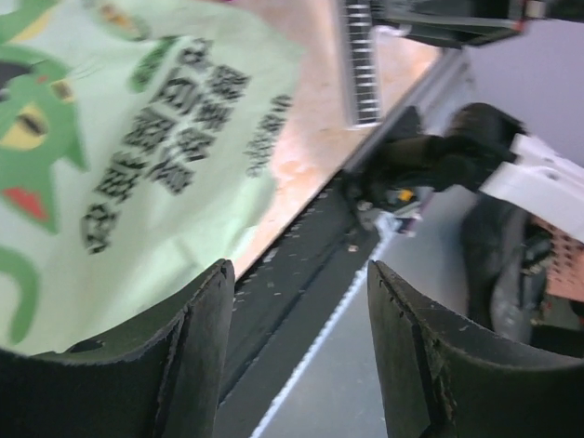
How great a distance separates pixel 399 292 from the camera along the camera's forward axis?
107mm

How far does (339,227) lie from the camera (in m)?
0.459

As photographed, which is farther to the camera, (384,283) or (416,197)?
(416,197)

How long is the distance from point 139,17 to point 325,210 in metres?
0.262

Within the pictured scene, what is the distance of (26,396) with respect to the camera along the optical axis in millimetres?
43

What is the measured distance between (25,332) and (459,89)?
2.252ft

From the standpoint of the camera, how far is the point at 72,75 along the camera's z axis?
0.221 metres

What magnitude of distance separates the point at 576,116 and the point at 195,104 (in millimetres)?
667

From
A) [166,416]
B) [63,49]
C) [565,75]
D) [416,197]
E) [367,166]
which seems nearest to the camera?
[166,416]

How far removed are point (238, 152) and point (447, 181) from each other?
27.2 cm

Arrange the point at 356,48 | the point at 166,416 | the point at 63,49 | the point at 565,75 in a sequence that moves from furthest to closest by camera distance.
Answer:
the point at 565,75 → the point at 356,48 → the point at 63,49 → the point at 166,416

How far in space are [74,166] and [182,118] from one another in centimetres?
6.7

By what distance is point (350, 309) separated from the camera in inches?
18.71

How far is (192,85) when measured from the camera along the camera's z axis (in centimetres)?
24.7

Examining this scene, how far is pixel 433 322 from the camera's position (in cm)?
8.8

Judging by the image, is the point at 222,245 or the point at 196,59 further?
the point at 196,59

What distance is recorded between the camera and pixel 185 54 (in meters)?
0.248

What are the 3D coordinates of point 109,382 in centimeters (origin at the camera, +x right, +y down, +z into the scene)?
(-2.4, 2.2, 5.3)

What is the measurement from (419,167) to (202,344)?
0.403 m

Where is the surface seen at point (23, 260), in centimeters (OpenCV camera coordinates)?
(-14.7, 2.3, 22.2)

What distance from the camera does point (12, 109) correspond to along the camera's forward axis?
20.8 centimetres

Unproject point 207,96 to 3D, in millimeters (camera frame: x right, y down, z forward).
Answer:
(-53, -78, 255)

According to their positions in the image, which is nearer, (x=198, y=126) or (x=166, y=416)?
(x=166, y=416)
